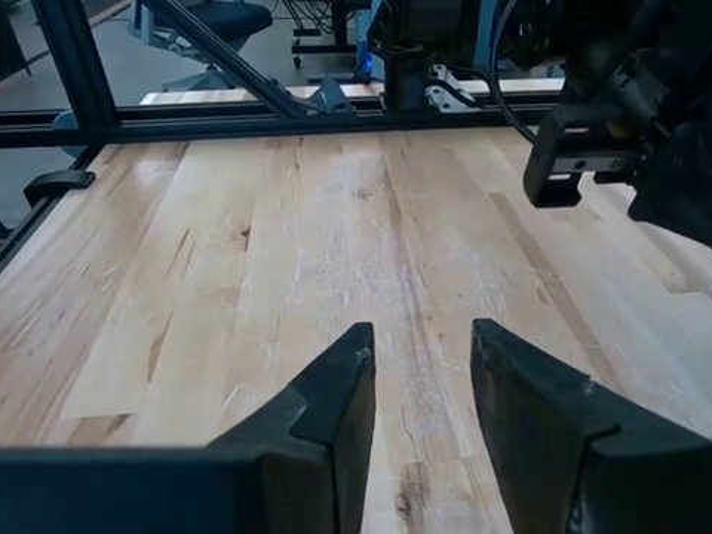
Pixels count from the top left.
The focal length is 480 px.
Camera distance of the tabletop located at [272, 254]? 387 millimeters
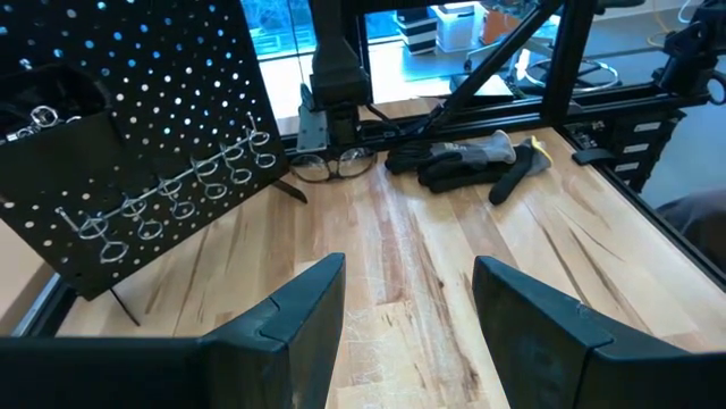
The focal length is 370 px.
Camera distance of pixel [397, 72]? 2764 millimeters
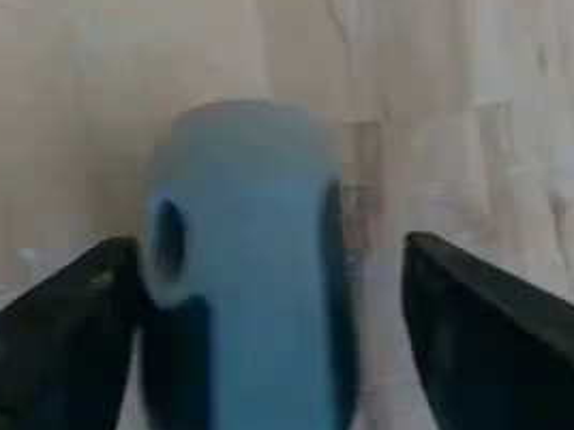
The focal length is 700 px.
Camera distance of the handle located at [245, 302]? 94 millimeters
